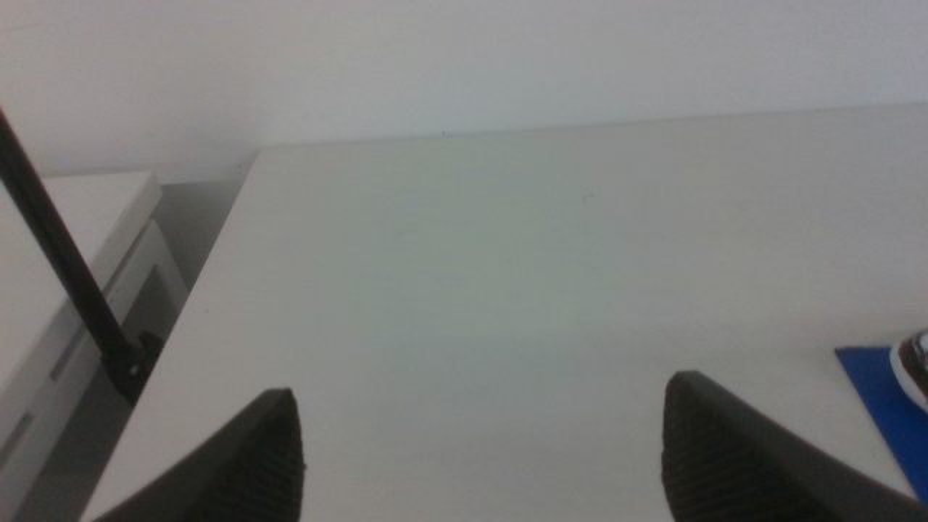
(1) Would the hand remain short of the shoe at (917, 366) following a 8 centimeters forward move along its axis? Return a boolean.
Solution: true
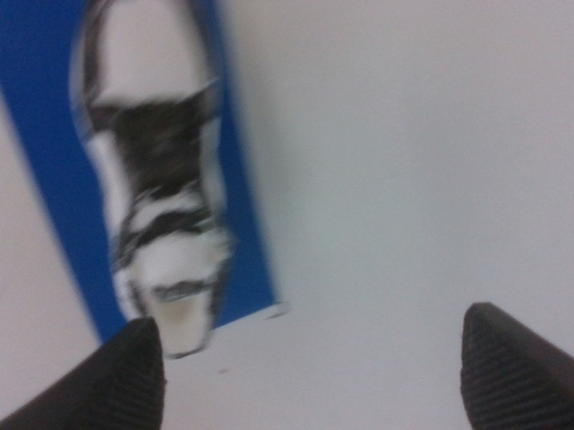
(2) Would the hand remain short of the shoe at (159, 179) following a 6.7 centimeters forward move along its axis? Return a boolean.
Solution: true
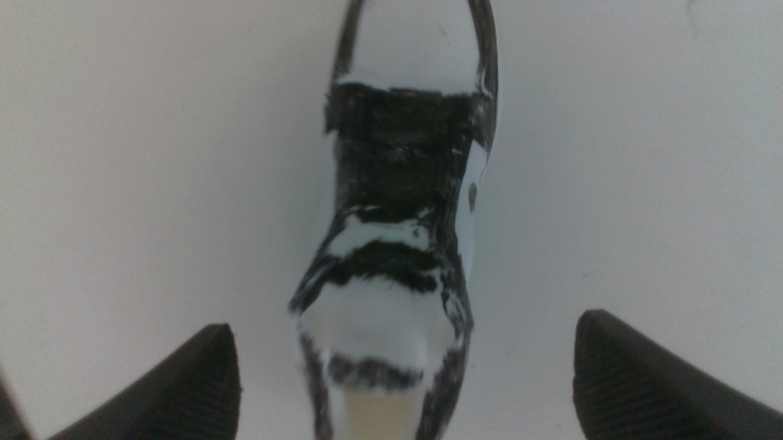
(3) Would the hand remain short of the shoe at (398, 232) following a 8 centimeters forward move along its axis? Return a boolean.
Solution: false
